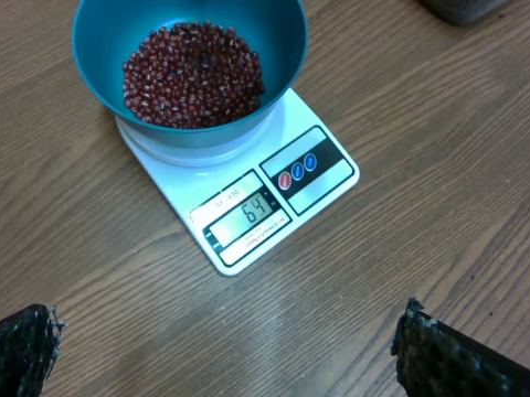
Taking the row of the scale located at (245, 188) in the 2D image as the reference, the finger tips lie below it.
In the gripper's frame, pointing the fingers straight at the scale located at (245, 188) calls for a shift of 0.014 m to the right and 0.052 m down.
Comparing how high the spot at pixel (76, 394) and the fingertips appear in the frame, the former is lower.
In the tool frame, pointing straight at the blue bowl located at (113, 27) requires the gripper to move up.
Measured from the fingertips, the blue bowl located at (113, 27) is 0.275 m away.
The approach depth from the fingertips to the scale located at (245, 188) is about 0.206 m.
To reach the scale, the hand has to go right.
